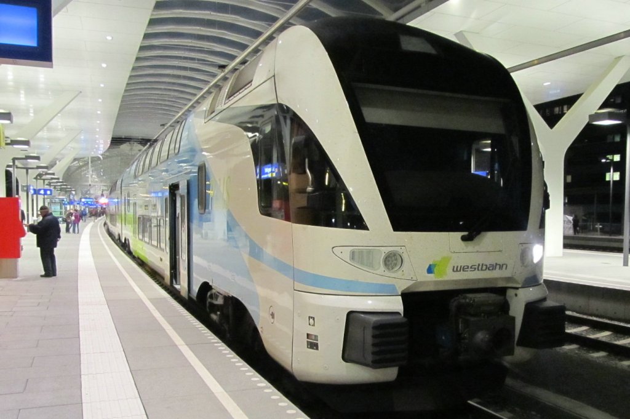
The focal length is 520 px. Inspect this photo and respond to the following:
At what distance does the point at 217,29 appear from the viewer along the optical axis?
17203 millimetres

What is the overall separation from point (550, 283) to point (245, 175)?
7.75m

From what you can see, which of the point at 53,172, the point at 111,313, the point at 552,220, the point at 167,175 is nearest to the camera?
the point at 111,313

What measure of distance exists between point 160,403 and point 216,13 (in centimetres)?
1389

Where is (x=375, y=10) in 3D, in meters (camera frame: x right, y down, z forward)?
(1.53, -5.05, 13.15)

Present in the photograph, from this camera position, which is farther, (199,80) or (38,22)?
(199,80)

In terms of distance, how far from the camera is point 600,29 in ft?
40.4

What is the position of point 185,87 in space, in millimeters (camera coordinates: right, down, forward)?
(-6293, -5919, 25234)

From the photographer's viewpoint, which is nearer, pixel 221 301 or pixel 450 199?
pixel 450 199

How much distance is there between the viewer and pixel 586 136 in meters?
53.0

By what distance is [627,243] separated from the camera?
498 inches

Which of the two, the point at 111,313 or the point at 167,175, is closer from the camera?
the point at 111,313

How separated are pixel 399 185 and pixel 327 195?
1.92 feet

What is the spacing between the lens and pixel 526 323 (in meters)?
4.34

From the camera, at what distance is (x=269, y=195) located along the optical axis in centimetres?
432

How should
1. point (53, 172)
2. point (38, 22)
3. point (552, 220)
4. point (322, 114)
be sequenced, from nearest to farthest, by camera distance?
point (322, 114)
point (38, 22)
point (552, 220)
point (53, 172)

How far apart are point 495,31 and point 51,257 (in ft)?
37.9

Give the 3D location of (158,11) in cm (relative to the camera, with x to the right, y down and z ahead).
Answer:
(-450, -568, 1493)

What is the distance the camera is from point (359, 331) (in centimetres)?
365

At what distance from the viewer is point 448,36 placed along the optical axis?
1288 cm

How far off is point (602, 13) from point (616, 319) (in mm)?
6700

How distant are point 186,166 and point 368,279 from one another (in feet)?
15.7

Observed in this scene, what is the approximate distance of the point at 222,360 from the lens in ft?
15.9
